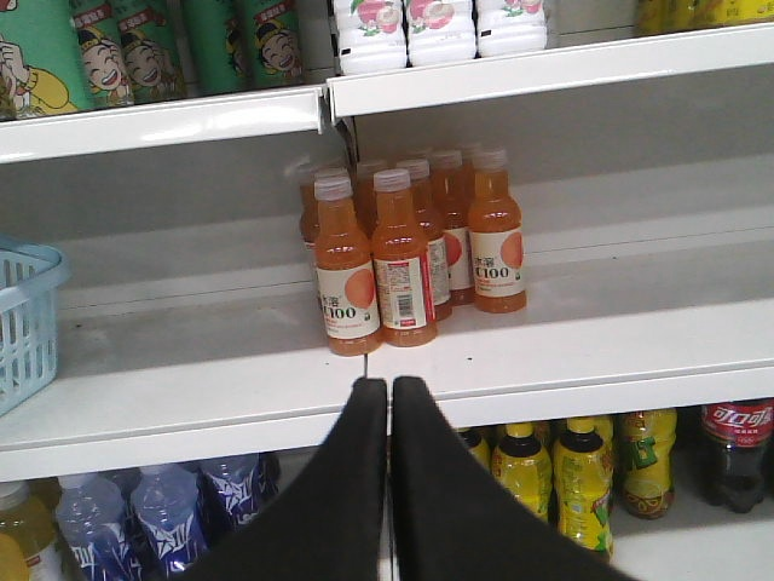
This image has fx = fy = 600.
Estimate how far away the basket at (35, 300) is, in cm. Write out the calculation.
True size ≈ 17.3 cm
Endpoints: (35, 245), (35, 392)
Apparent size = 392 - 245 = 147 px
Depth = focal length × true size / apparent size = 600 × 17.3 / 147 = 70.6 cm
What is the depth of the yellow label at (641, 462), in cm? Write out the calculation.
True size ≈ 5.8 cm
Endpoints: (622, 461), (670, 464)
Apparent size = √((670 - 622)² + (464 - 461)²) = 48 px
Depth = focal length × true size / apparent size = 600 × 5.8 / 48 = 72.5 cm
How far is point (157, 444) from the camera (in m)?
0.573
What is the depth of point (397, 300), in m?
0.658
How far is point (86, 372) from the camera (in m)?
0.715
